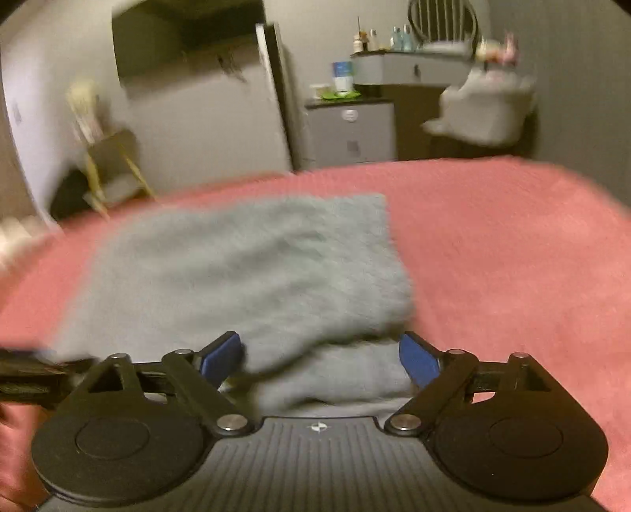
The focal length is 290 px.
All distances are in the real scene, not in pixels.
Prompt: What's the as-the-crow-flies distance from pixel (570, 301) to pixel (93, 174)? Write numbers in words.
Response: two hundred twenty-one centimetres

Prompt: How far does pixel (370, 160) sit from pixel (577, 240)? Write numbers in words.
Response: one hundred twenty-seven centimetres

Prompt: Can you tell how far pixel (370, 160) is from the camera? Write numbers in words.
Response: one hundred forty-six centimetres

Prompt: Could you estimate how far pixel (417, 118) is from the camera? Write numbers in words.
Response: one hundred thirty-eight centimetres

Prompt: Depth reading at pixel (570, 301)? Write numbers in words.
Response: twenty-four centimetres

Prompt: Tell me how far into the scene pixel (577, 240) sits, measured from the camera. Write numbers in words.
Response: thirty-one centimetres

